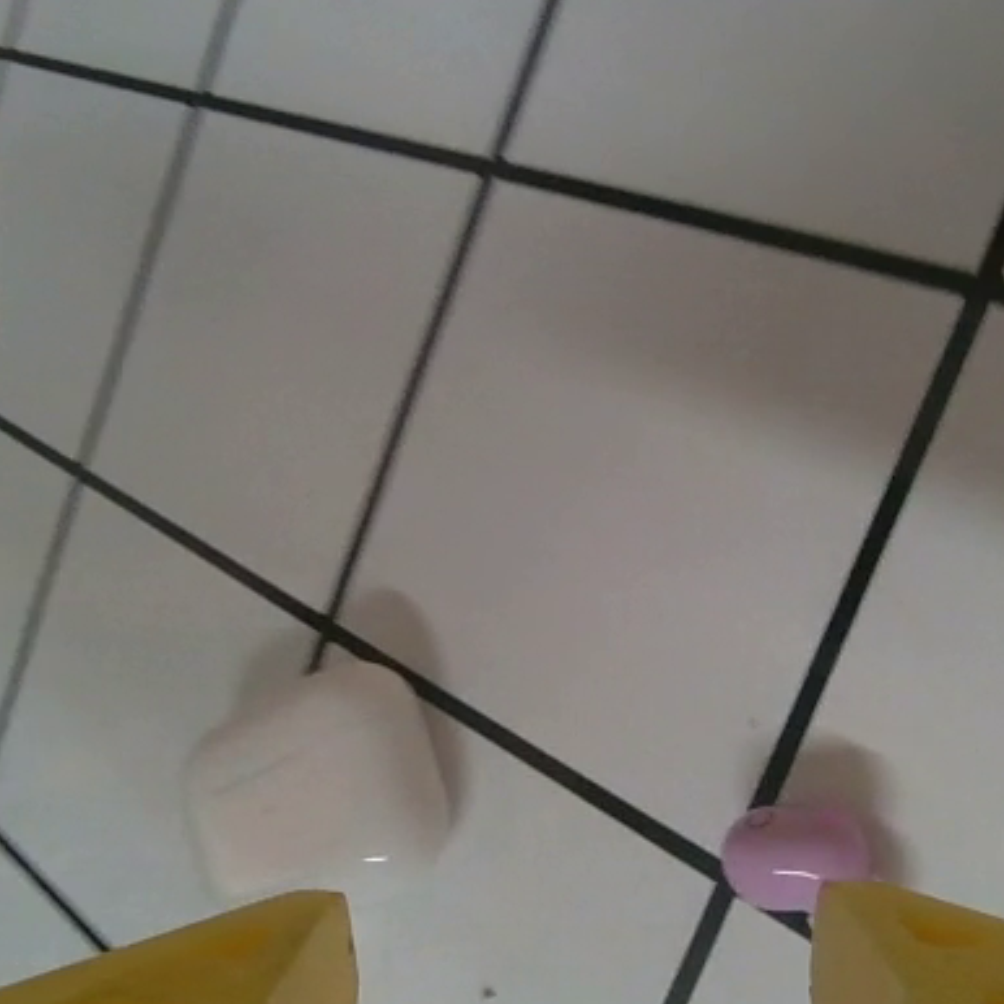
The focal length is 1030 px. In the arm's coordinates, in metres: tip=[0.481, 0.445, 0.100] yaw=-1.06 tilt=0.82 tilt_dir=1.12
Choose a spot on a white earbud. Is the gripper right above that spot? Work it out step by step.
White earbud: pixel (318, 779)
Where the gripper would land: (815, 862)
Offset right in the picture: about -0.090 m
Offset up in the picture: about 0.013 m
Picture right, in the arm's axes = (cos(yaw), sin(yaw)) = (cos(-1.06), sin(-1.06)) = (0.489, -0.872)
Picture up, in the arm's axes = (-sin(yaw), cos(yaw)) = (0.872, 0.489)
Move = offset right * picture right + offset up * picture up = -0.090 * (0.489, -0.872) + 0.013 * (0.872, 0.489) = (-0.033, 0.085) m
Target = tip + move = (0.481, 0.445) + (-0.033, 0.085) = (0.448, 0.530) m
Distance to move = sqrt((-0.033)^2 + 0.085^2) = 0.091 m
Lined up (within 0.02 m)? 0.091 >= 0.02, so no
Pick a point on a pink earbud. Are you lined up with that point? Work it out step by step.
Pink earbud: pixel (797, 851)
Where the gripper would land: (815, 862)
Offset right in the picture: about -0.003 m
Offset up in the picture: about 0.001 m
Picture right, in the arm's axes = (cos(yaw), sin(yaw)) = (cos(-1.06), sin(-1.06)) = (0.489, -0.872)
Picture up, in the arm's axes = (-sin(yaw), cos(yaw)) = (0.872, 0.489)
Move = offset right * picture right + offset up * picture up = -0.003 * (0.489, -0.872) + 0.001 * (0.872, 0.489) = (-0.001, 0.003) m
Target = tip + move = (0.481, 0.445) + (-0.001, 0.003) = (0.480, 0.448) m
Distance to move = sqrt((-0.001)^2 + 0.003^2) = 0.003 m
Lined up (within 0.02 m)? 0.003 < 0.02, so yes
